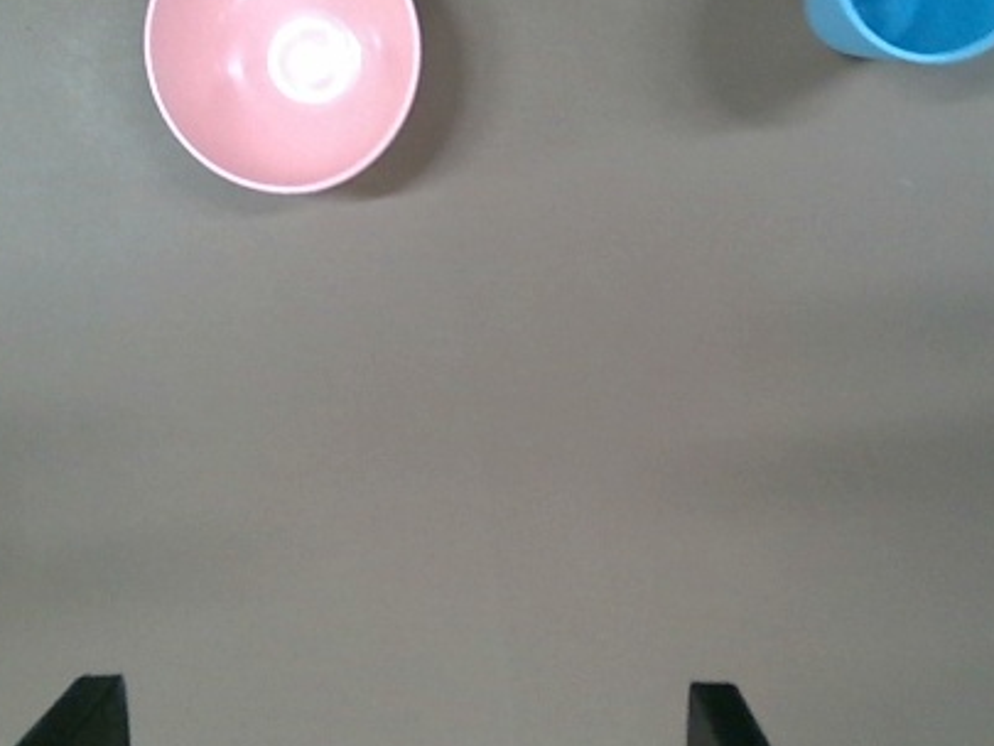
- Suppose you drive the end effector forward by 70 cm. Would you still come up short of the bowl at [281, 11]?
- No.
- Camera view: the bowl at [281, 11] left or right of the gripper?
- Left.
